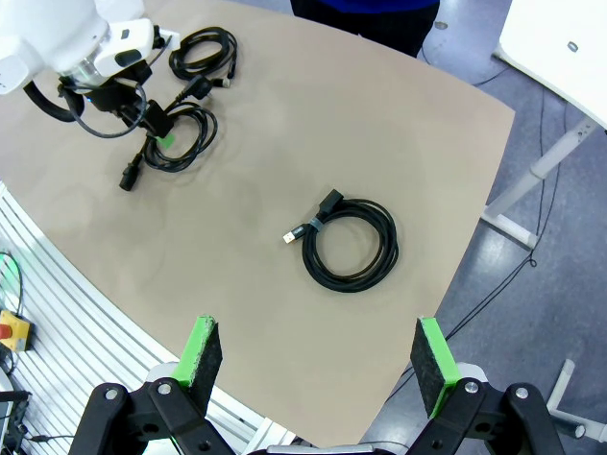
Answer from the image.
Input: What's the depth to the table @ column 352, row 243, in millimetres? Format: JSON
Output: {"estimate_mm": 455}
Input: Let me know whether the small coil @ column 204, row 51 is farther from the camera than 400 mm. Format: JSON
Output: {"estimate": true}
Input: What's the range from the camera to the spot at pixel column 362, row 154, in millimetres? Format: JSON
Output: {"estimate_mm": 491}
